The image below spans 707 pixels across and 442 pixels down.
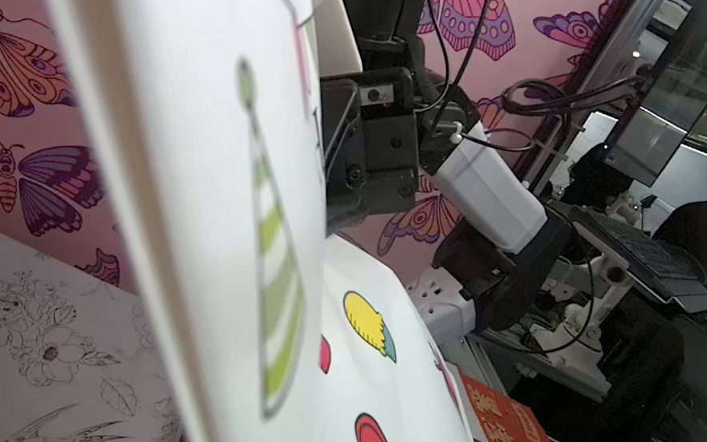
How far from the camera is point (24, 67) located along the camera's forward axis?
0.661m

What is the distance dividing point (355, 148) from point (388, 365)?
4.48 inches

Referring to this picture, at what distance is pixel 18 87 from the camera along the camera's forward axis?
0.669 metres

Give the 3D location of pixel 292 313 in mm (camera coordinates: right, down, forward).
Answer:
(-11, 14, 92)

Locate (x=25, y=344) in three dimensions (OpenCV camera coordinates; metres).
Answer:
(-0.369, 0.128, 0.575)

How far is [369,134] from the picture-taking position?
0.936ft

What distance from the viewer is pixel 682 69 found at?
1.918ft

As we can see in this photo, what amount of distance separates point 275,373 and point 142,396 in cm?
60.0

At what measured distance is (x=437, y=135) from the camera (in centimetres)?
41.5

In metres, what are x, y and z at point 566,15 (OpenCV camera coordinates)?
(0.268, -0.249, 0.704)

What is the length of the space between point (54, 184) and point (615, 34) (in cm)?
76.6

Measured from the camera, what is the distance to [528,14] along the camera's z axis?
0.700 m

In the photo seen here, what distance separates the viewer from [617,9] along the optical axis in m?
0.702

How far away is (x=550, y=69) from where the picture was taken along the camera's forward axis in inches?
28.59

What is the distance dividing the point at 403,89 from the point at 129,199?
0.252m

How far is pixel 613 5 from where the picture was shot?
27.71 inches
